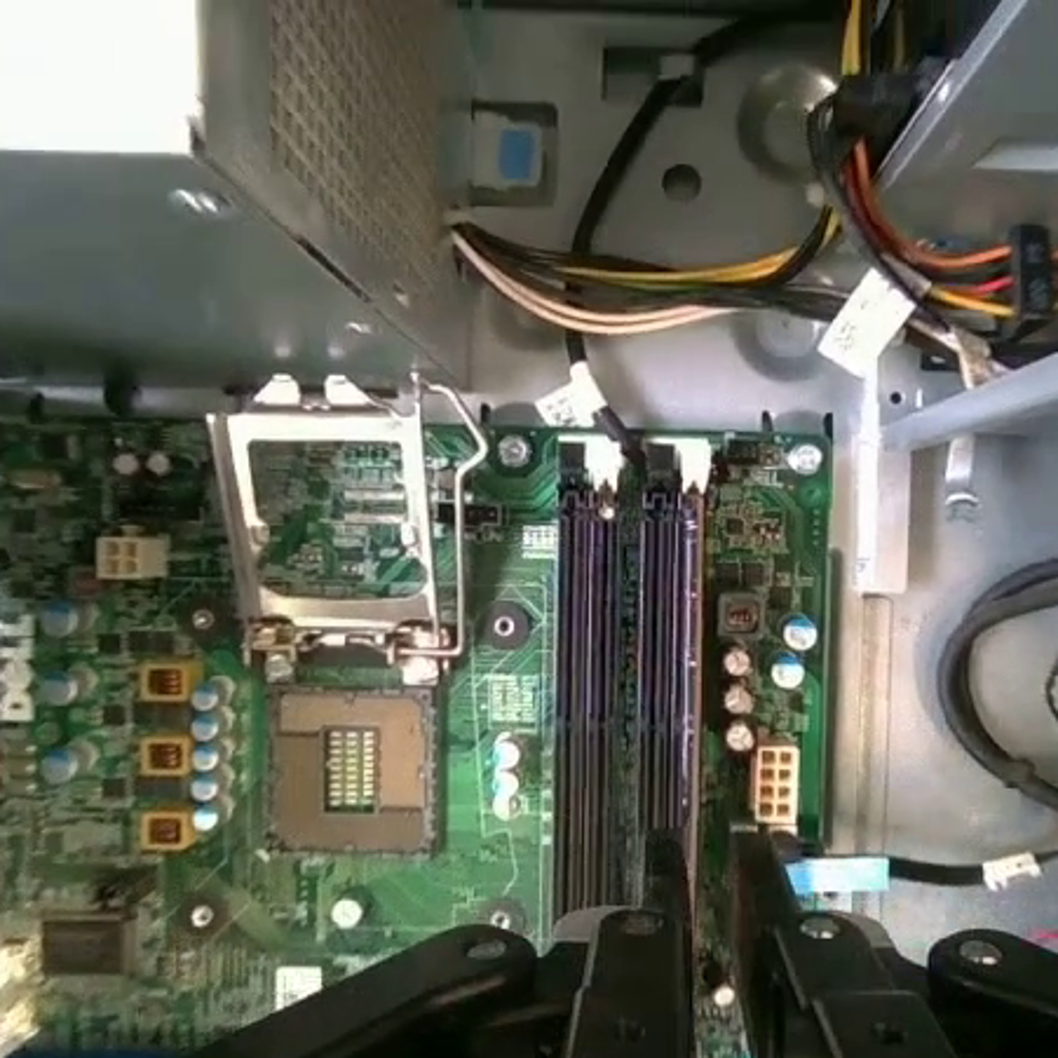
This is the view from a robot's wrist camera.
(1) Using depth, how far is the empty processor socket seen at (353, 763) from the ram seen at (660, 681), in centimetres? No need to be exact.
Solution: 8
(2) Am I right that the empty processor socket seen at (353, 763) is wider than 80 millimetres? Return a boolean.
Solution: false
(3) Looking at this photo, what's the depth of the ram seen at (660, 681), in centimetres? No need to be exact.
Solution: 23
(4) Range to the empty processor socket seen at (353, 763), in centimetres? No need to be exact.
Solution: 23
